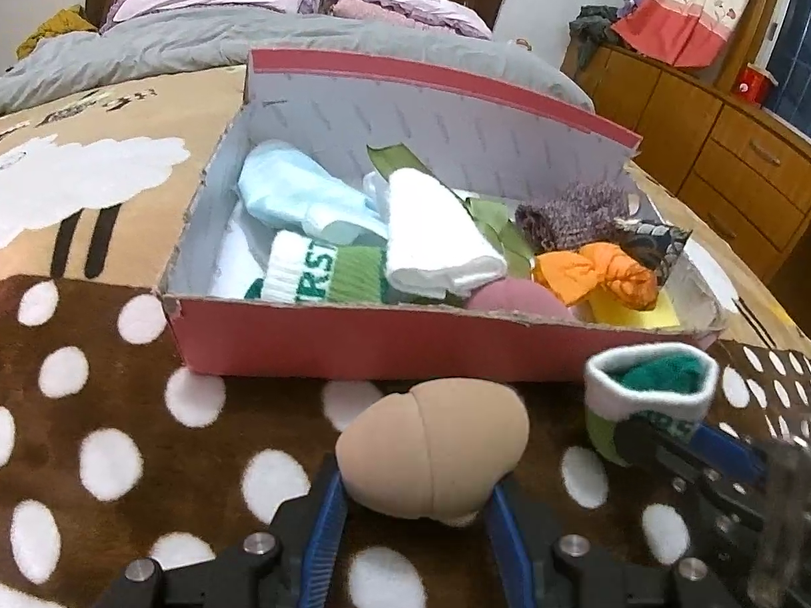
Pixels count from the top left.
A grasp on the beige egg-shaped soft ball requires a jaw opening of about 2.0 inches.
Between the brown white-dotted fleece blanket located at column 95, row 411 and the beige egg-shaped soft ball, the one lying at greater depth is the brown white-dotted fleece blanket.
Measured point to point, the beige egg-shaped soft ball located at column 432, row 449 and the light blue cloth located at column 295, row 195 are 5.5 inches apart.
